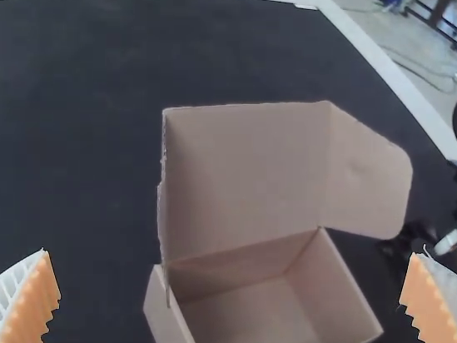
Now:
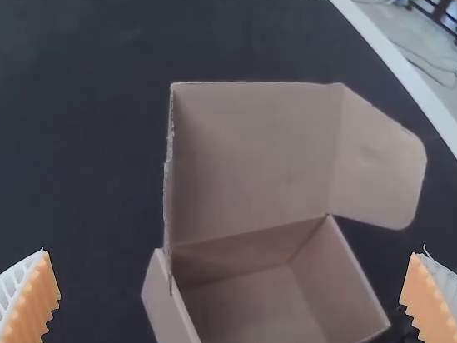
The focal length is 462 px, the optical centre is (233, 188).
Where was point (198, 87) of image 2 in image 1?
[189, 112]
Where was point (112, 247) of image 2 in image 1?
[114, 264]
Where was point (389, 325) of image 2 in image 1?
[381, 331]
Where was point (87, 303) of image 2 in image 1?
[92, 318]
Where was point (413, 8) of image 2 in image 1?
[409, 15]
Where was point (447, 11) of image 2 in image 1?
[443, 15]
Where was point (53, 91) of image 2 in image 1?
[53, 113]
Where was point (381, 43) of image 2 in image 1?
[374, 54]
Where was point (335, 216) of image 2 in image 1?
[326, 229]
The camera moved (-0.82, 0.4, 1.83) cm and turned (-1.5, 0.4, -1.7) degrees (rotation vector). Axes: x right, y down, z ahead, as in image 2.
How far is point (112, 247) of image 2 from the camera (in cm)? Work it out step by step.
Same point in image 1: (114, 264)
Lens distortion: too large to triangulate
Estimated depth ≈ 43.2 cm
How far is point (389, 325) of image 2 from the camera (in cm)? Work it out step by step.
Same point in image 1: (381, 331)
Lens distortion: too large to triangulate
Estimated depth ≈ 36.5 cm
